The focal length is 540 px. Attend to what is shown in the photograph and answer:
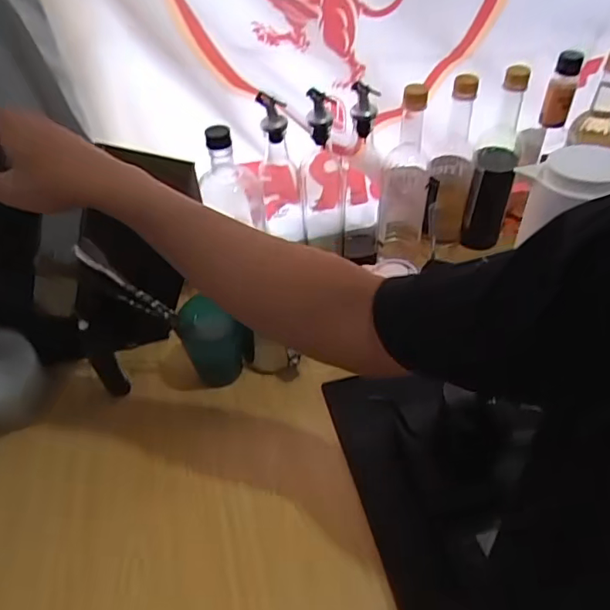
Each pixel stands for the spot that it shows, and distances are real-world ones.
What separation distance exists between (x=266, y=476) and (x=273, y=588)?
0.387 feet

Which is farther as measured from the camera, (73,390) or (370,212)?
(370,212)

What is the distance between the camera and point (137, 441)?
2.093ft

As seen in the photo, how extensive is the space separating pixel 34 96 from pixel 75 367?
1.150ft

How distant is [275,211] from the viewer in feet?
2.572

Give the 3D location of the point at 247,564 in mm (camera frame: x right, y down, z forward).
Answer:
(-61, 274, 567)

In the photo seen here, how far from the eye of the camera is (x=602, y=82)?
0.720 meters

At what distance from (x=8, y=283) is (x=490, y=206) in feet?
2.203

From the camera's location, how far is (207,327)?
68.3 cm

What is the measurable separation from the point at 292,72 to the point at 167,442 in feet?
1.588

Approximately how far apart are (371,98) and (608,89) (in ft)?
1.104

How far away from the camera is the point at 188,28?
55.1cm

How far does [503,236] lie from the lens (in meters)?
0.868

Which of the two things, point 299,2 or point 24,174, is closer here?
point 24,174

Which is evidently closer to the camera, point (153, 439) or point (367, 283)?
point (367, 283)

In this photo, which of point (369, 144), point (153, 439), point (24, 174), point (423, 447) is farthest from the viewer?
point (369, 144)

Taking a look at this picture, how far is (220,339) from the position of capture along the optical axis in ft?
2.293

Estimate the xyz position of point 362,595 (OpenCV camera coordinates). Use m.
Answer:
(0.056, 0.285, 0.527)

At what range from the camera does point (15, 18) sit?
52.8 centimetres

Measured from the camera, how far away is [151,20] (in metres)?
0.548

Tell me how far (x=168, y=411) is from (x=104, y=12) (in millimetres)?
451

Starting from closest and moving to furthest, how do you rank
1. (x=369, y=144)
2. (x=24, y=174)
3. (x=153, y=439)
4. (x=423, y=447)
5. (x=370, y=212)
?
(x=24, y=174), (x=423, y=447), (x=153, y=439), (x=369, y=144), (x=370, y=212)

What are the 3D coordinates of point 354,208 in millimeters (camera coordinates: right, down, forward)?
(75, -144, 804)
